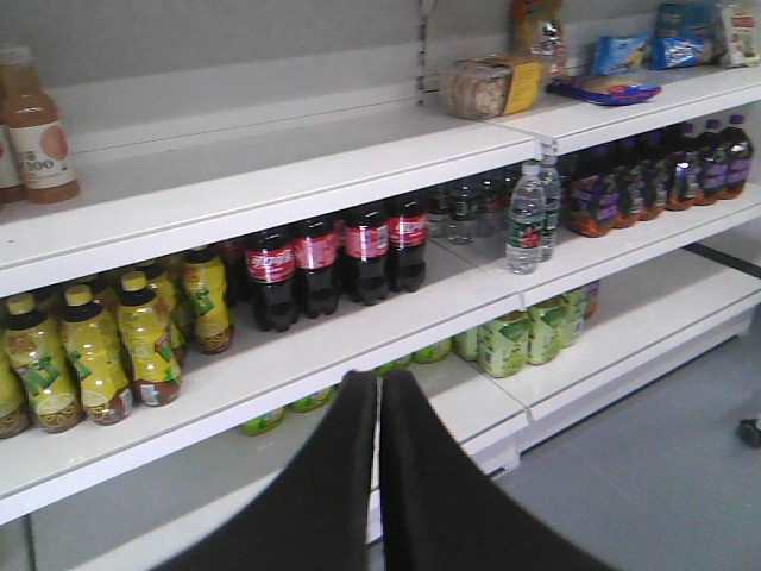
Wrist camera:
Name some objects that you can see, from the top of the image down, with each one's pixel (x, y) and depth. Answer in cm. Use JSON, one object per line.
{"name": "blue snack bag", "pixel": [614, 55], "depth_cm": 138.6}
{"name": "dark soda bottle", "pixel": [740, 149], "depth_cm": 141.1}
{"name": "dark soda bottle", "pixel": [714, 155], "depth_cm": 139.0}
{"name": "dark soda bottle", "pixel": [654, 163], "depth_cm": 132.1}
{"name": "dark soda bottle", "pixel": [628, 171], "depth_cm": 128.9}
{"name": "clear water bottle", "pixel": [549, 177], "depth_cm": 110.0}
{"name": "dark juice bottle", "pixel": [593, 186], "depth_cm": 126.6}
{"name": "dark soda bottle", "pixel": [686, 188], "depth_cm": 139.7}
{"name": "clear water bottle", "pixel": [464, 196], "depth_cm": 126.2}
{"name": "clear water bottle", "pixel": [526, 208], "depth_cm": 111.7}
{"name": "clear water bottle", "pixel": [438, 213], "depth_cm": 129.8}
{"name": "dark soda bottle", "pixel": [407, 223], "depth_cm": 104.5}
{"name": "dark soda bottle", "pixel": [365, 225], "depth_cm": 100.8}
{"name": "dark soda bottle", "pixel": [314, 245], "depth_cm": 97.9}
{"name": "dark soda bottle", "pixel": [231, 252], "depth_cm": 98.1}
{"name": "dark soda bottle", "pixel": [270, 261], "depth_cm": 95.2}
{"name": "yellow mustard bottle", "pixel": [203, 271], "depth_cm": 89.9}
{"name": "yellow mustard bottle", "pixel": [143, 325], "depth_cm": 79.8}
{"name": "yellow mustard bottle", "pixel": [90, 342], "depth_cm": 77.1}
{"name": "yellow mustard bottle", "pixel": [35, 351], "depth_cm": 75.8}

